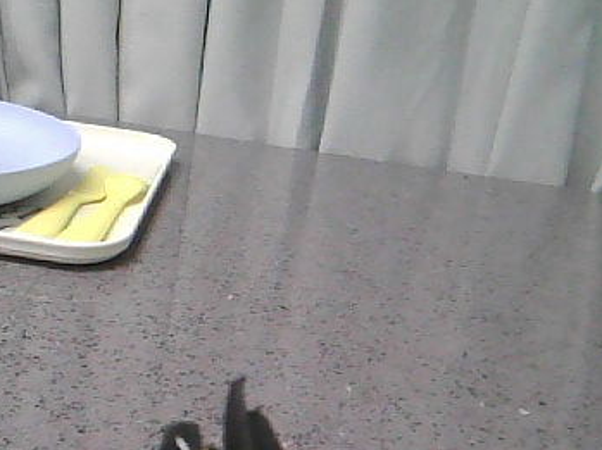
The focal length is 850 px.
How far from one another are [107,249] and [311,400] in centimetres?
14.6

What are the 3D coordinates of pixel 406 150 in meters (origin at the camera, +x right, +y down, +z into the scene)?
(0.091, -0.065, 0.765)

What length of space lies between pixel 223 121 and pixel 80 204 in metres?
0.28

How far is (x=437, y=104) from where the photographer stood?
754mm

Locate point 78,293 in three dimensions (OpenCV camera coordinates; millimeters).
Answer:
(-106, 33, 397)

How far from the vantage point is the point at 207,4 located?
0.73 metres

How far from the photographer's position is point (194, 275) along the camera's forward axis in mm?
446

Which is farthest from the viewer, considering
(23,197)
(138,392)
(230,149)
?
(230,149)

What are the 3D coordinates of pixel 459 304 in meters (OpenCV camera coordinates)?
(0.084, 0.043, 0.468)

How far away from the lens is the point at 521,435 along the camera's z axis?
1.134ft

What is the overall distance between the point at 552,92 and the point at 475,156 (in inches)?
3.12

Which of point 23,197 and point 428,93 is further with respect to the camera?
point 428,93

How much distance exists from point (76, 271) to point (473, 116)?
0.44 m

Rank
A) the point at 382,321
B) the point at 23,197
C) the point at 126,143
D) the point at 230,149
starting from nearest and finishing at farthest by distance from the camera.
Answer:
the point at 382,321 → the point at 23,197 → the point at 126,143 → the point at 230,149

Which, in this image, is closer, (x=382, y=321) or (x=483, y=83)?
(x=382, y=321)

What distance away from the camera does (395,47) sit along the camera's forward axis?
73.4cm

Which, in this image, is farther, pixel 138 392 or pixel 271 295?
pixel 271 295

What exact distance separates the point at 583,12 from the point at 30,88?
0.47 m

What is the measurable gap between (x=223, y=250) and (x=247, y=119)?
297 millimetres

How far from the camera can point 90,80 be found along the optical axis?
747mm

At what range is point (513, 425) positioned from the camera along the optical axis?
0.35 m

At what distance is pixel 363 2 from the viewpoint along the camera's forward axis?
711 millimetres

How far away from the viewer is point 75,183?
553 millimetres
